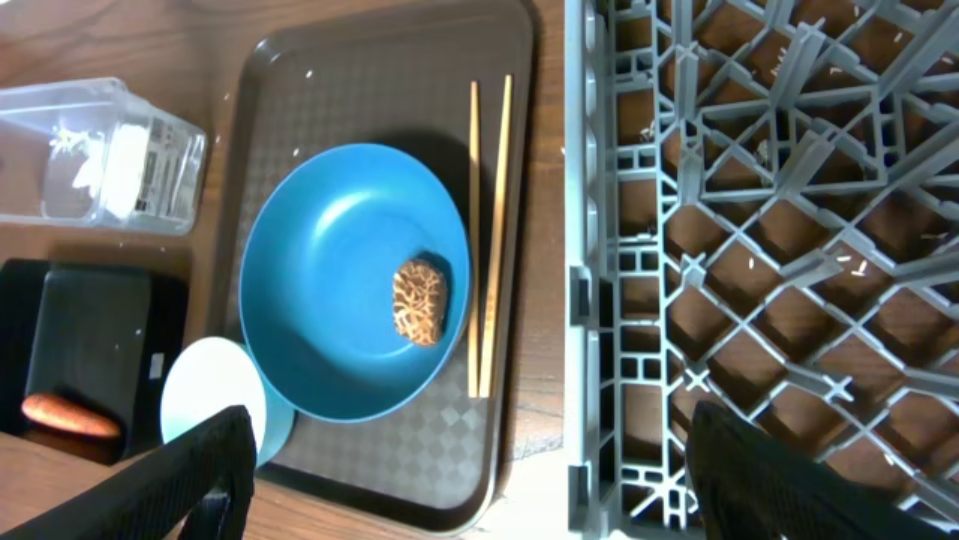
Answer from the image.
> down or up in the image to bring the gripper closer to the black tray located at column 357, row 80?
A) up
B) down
A)
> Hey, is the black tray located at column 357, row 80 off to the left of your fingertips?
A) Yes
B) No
A)
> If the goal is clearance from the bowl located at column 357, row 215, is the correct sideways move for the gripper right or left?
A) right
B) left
A)
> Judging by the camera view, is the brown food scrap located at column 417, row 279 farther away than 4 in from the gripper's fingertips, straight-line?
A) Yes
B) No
A)
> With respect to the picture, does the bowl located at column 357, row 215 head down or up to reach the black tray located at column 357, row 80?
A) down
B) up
B)
